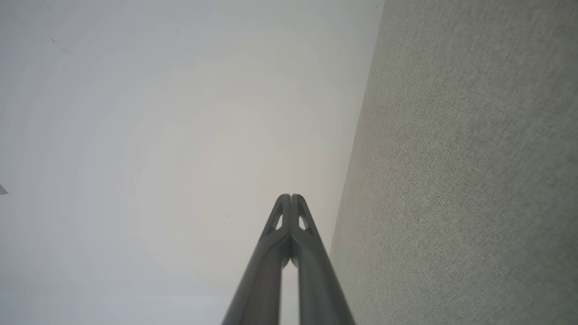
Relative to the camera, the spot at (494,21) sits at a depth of 5 in.
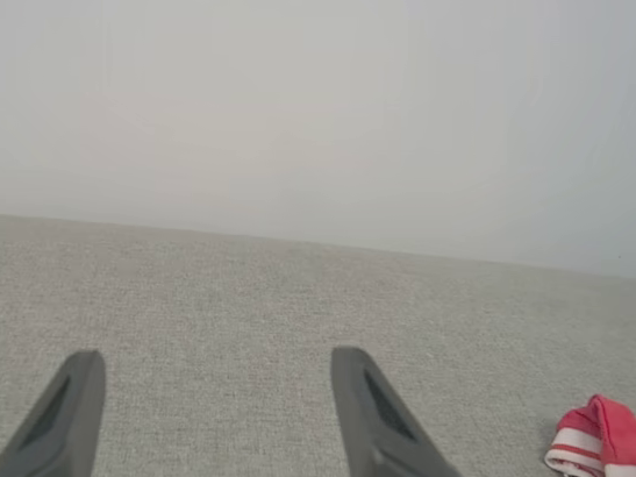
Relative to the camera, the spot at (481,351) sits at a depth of 14 in.
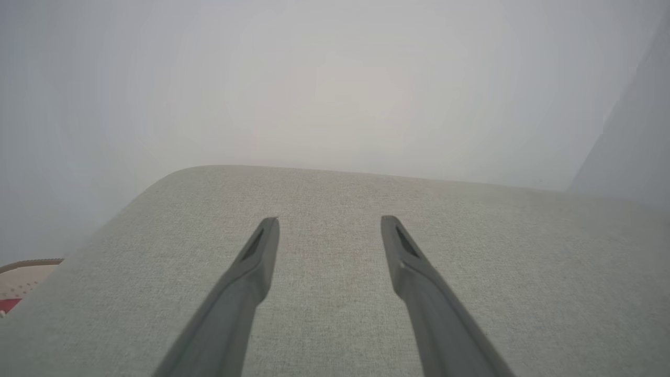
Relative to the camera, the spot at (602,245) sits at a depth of 13 in.
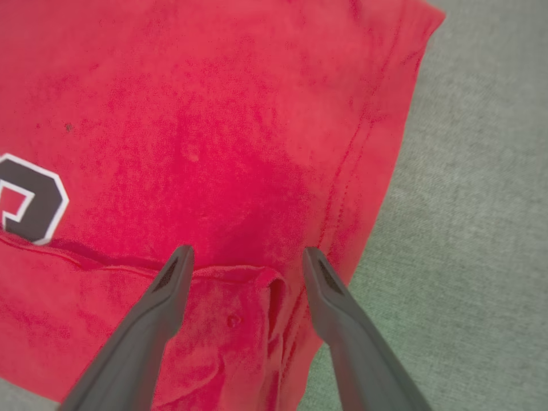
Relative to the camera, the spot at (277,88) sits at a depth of 5 in.
